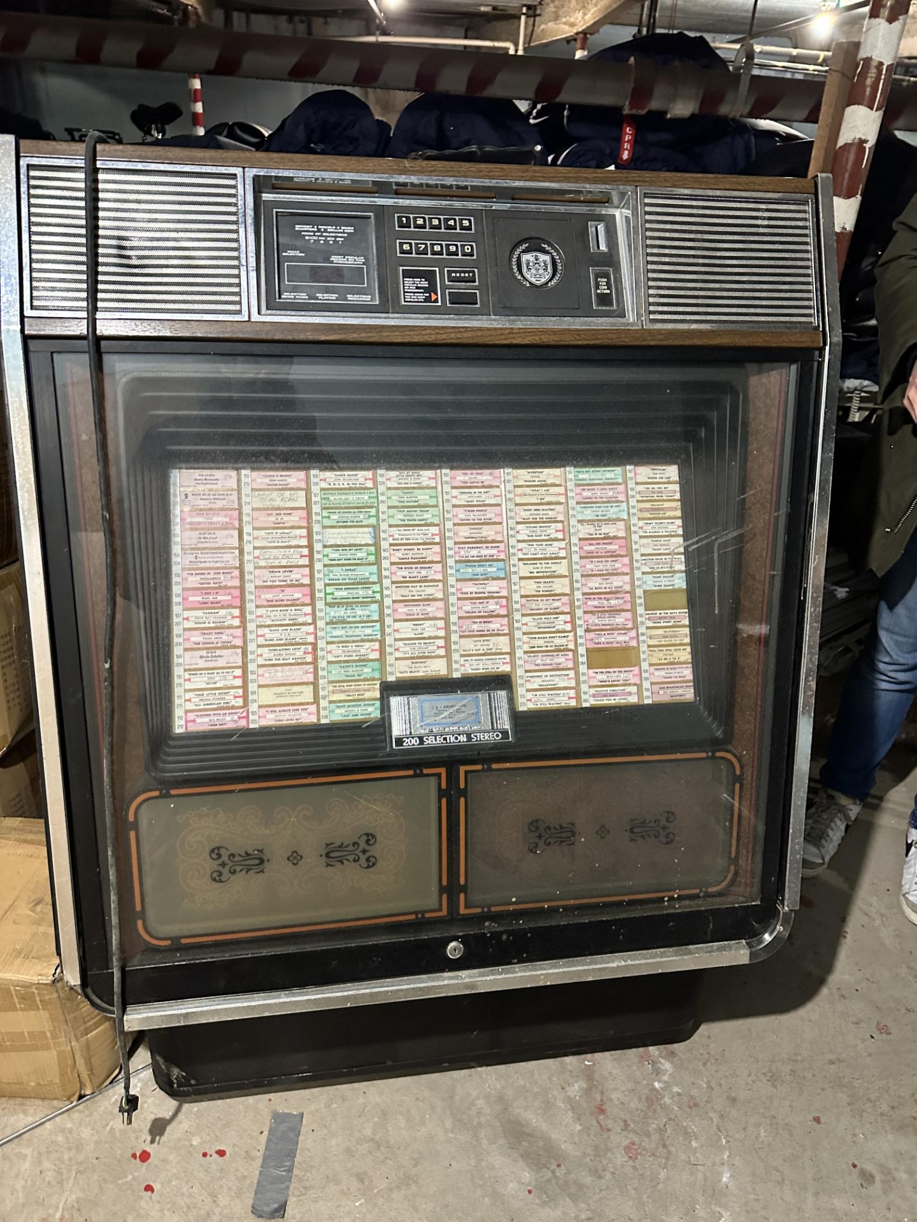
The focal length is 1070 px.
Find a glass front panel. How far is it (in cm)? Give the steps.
Position in the image: (434, 592)
Opposite edges: (79, 634), (789, 622)
Size in the image = sqrt((789 - 79)^2 + (634 - 622)^2) = 710 px
True size ≈ 87.3 cm
Distance = focal length * true size / size in the image = 1070 * 87.3 / 710 = 131.6 cm
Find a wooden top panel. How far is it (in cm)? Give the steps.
Position in the image: (417, 165)
Opposite edges: (20, 147), (809, 189)
Size in the image = sqrt((809 - 20)^2 + (189 - 147)^2) = 790 px
True size ≈ 88.2 cm
Distance = focal length * true size / size in the image = 1070 * 88.2 / 790 = 119.5 cm
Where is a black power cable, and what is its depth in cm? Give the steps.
Position in the image: (106, 535)
Opposite edges: (91, 132), (127, 1122)
Size in the image = sqrt((127 - 91)^2 + (1122 - 132)^2) = 991 px
True size ≈ 103.2 cm
Distance = focal length * true size / size in the image = 1070 * 103.2 / 991 = 111.4 cm
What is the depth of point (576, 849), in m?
1.388
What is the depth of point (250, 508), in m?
1.258
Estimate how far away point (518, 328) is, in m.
1.223
